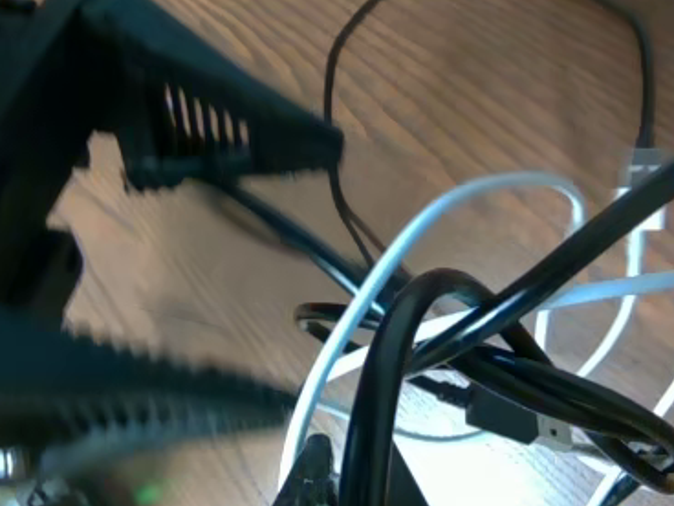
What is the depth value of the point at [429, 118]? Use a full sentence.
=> The camera depth at the point at [429, 118] is 38.8 cm.
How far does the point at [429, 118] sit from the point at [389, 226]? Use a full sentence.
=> The distance from the point at [389, 226] to the point at [429, 118] is 7.4 cm.
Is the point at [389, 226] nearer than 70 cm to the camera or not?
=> yep
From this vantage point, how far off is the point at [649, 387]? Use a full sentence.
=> Seen from the camera, the point at [649, 387] lies at a depth of 30.3 cm.
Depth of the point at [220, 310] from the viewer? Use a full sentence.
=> The depth of the point at [220, 310] is 46.8 cm.
